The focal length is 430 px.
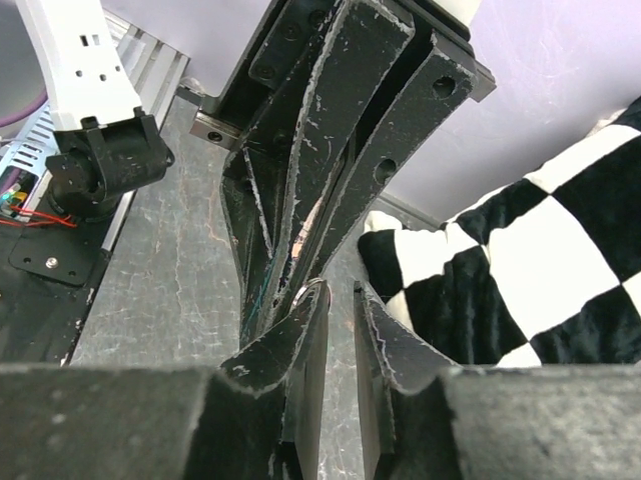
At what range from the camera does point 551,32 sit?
60.5cm

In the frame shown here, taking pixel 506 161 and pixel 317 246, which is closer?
pixel 317 246

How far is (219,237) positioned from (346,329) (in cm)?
22.3

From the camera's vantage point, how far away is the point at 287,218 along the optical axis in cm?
14.5

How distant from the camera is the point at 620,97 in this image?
0.680m

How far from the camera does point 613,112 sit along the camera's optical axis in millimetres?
704

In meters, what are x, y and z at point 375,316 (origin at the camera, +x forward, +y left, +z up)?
(0.109, -0.014, -0.019)

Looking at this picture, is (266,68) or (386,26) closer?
(386,26)

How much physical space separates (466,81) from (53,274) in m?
0.446

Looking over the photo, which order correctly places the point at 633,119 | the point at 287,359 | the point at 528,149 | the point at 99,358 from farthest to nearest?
the point at 528,149 → the point at 633,119 → the point at 99,358 → the point at 287,359

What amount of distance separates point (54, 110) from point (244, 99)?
28.1 centimetres

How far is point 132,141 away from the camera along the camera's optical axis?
1.314 feet

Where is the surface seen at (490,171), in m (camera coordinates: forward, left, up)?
(0.840, -0.337, 0.136)

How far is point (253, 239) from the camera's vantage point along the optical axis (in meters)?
0.170

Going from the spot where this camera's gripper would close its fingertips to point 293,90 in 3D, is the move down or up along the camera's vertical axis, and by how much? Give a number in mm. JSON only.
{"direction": "up", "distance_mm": 69}

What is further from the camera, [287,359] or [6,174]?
[6,174]

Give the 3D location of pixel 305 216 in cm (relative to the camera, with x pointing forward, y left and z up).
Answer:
(14.3, 0.5, 0.8)

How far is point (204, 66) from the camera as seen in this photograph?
703mm

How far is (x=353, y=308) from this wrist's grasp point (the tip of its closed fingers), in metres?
0.518

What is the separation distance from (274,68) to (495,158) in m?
0.755

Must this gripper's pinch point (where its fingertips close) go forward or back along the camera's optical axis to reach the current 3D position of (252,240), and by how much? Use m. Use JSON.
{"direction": "forward", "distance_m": 0.020}

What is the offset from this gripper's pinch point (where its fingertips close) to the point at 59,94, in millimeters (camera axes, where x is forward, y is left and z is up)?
(213, 218, 136)

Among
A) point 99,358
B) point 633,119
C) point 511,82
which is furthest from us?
point 511,82

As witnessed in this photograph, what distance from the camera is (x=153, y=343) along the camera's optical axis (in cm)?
47.4

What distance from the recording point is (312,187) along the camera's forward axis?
0.142m

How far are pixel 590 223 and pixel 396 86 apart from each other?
53.6cm
